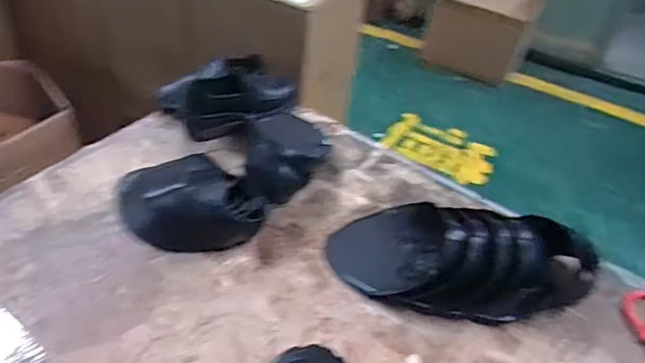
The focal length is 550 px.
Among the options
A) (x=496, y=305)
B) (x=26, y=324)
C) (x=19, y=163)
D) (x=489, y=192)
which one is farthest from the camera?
(x=489, y=192)

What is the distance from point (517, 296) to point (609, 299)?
16.2cm

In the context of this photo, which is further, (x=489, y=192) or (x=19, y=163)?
(x=489, y=192)

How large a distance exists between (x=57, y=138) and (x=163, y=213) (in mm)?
747

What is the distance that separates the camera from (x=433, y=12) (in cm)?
265.2

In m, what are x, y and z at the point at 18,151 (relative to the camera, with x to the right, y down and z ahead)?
(-0.790, -0.078, 1.368)

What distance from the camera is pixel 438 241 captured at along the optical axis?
2.683ft

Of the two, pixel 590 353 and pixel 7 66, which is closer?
pixel 590 353

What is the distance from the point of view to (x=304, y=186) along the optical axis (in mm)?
974

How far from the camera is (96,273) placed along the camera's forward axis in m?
0.822

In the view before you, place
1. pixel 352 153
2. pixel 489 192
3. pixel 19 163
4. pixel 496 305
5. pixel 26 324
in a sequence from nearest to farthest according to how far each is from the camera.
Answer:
pixel 26 324, pixel 496 305, pixel 352 153, pixel 19 163, pixel 489 192

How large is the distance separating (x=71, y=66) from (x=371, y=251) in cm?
121.1

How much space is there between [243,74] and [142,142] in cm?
25.8

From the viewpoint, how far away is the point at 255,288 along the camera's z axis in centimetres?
83.1

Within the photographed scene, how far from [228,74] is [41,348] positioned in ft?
2.059

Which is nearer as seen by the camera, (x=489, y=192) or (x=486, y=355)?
(x=486, y=355)

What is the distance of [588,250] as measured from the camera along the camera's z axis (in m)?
0.873

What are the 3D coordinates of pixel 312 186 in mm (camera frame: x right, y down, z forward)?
(-20, 9, 981)

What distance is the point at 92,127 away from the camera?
169.7 cm

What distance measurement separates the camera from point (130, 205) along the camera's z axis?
0.874 m

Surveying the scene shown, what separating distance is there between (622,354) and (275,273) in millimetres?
523

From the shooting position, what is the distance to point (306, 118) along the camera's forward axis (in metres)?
1.156

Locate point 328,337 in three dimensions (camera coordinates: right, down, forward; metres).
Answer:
(0.007, 0.223, 0.782)
